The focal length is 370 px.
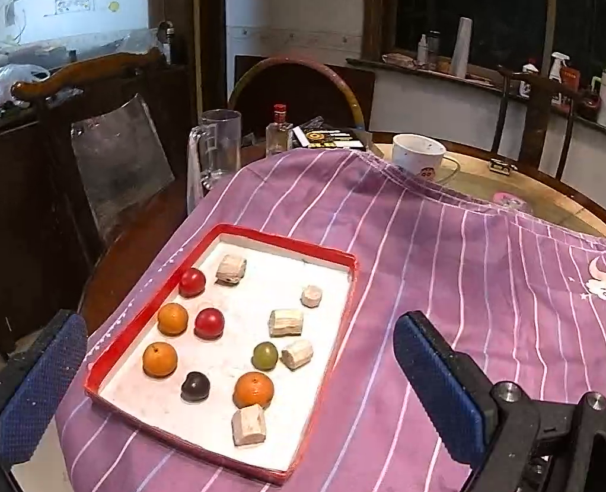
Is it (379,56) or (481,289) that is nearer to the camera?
(481,289)

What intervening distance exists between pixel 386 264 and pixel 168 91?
1330 mm

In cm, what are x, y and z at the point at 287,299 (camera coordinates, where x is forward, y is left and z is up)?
(43.8, 1.7, -6.5)

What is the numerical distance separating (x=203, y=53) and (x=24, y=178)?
45.50 inches

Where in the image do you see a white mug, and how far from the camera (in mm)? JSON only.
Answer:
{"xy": [418, 156], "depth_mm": 605}

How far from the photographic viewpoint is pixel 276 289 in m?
0.45

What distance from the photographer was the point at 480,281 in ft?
1.62

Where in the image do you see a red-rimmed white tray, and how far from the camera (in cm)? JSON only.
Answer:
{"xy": [290, 249], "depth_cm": 49.4}

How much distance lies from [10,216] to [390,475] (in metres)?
1.20

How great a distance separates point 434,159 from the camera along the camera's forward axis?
2.002 ft

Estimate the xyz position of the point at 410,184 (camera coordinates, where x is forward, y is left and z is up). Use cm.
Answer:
(63.8, -19.8, 10.6)

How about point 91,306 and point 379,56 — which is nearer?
point 91,306

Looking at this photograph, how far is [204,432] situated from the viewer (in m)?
0.29

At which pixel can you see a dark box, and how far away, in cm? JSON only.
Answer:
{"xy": [329, 138], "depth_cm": 87.5}

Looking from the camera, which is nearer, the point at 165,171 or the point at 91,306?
the point at 91,306

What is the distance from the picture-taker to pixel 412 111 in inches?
64.83

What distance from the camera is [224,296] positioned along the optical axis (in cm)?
43.0

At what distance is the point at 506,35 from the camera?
51.72 inches

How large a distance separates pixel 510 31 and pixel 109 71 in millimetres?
1675

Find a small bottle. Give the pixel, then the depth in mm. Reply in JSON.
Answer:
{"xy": [278, 131], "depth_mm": 784}

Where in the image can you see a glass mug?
(214, 152)

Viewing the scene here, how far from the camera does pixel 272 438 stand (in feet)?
0.96
